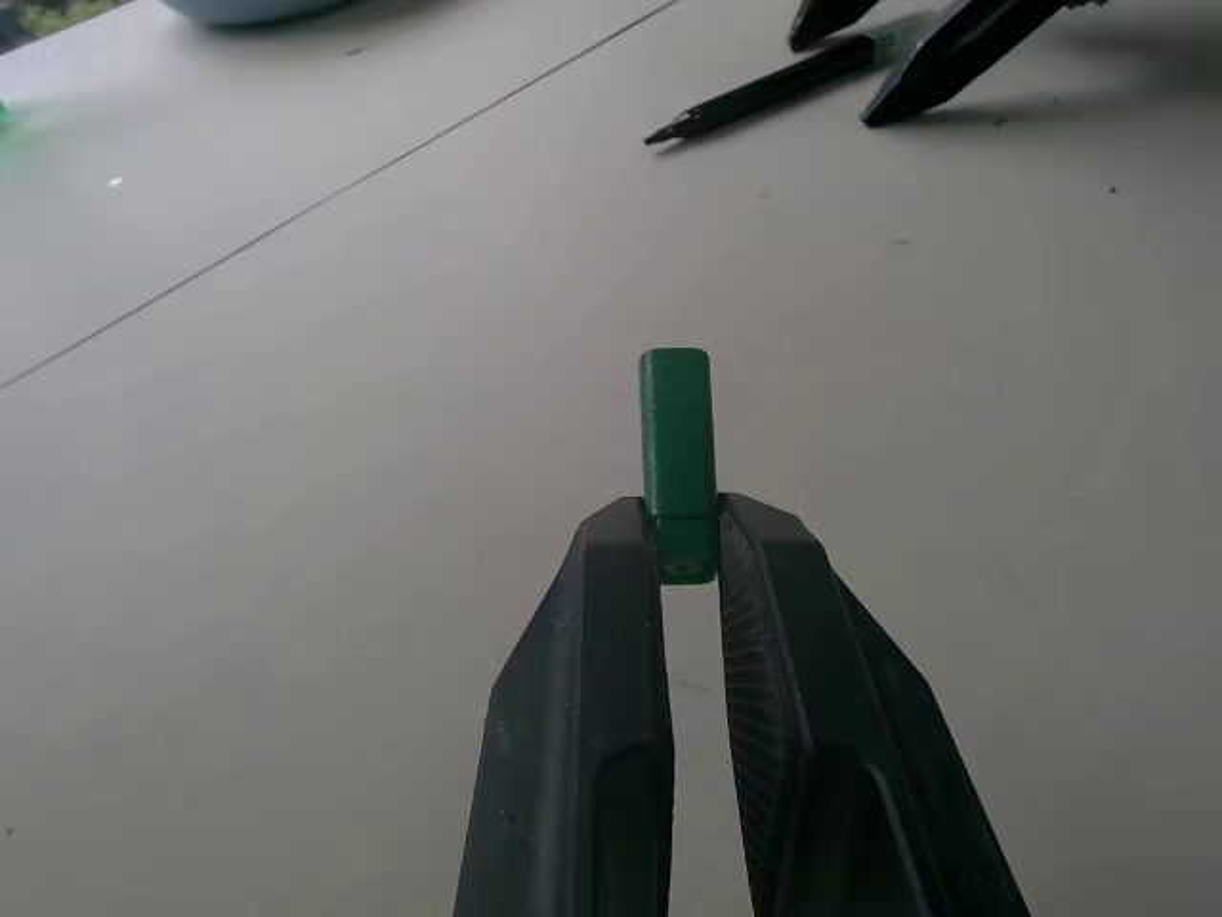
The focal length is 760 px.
What is the length of the small dark green cap at column 676, row 390 at its widest or tallest, whichever is longer? Reply in plain English.
Around 3.3 centimetres long.

